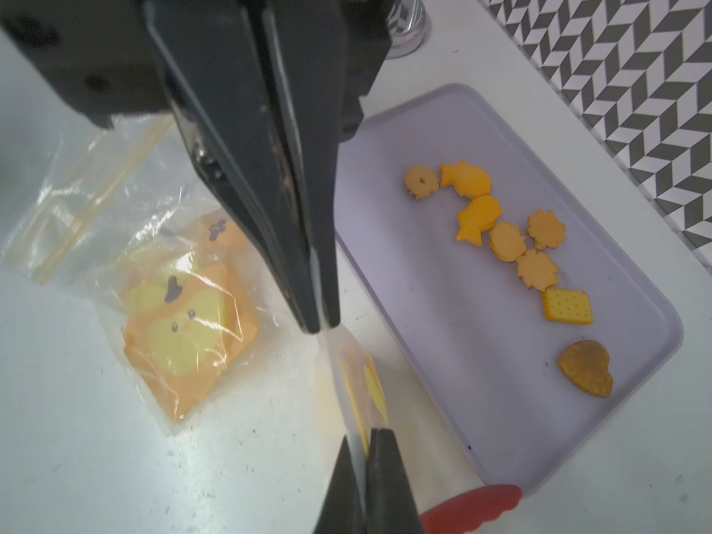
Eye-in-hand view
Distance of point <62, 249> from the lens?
About 27.4 centimetres
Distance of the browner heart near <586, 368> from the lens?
About 28.7 centimetres
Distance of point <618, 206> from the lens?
About 37.2 centimetres
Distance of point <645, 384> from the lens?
About 29.9 centimetres
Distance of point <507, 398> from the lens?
About 27.8 centimetres
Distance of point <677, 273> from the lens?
About 34.3 centimetres
